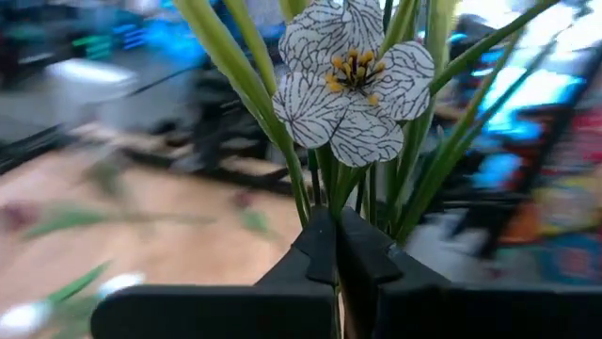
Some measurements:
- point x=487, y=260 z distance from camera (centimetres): 236.7
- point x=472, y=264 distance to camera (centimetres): 254.0
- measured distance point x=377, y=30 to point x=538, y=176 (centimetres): 236.8
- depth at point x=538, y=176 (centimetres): 192.9
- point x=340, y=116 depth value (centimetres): 8.6
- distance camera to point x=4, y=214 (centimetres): 50.3
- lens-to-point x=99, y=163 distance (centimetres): 70.9
